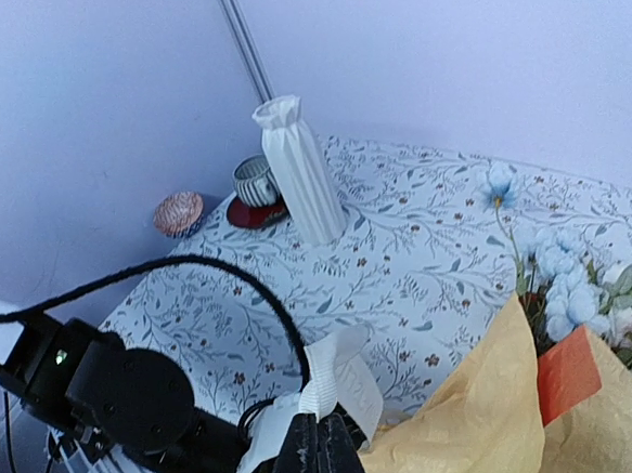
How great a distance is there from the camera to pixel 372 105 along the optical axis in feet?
2.443

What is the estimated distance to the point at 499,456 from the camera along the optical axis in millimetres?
221

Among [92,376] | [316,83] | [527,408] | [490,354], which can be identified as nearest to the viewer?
[92,376]

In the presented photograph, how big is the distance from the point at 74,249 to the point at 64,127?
0.240 m

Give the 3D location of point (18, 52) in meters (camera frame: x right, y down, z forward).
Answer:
(-0.513, -0.321, 0.438)

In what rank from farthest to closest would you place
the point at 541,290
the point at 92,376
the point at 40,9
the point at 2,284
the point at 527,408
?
the point at 2,284
the point at 40,9
the point at 541,290
the point at 527,408
the point at 92,376

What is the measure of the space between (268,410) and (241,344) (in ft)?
0.916

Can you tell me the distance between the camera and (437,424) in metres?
0.280

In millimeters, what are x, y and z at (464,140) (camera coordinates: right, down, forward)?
(289, -188, 664)

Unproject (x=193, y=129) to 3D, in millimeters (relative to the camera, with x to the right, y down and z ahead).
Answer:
(-275, -241, 776)

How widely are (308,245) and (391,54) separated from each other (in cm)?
38.9

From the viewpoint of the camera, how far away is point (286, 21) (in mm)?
702

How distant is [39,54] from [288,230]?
1.882 feet

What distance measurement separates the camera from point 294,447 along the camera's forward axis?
0.241 ft

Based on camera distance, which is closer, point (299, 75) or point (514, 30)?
point (514, 30)

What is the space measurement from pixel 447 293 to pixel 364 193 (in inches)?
10.81

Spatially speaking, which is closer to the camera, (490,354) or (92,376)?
(92,376)

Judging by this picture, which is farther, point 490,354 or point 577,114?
point 577,114

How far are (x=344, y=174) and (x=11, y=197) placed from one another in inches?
25.64

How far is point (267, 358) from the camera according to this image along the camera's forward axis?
48.3 centimetres

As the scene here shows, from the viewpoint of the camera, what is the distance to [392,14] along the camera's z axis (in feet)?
1.852

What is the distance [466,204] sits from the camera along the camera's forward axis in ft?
1.906

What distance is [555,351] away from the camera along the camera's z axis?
260mm
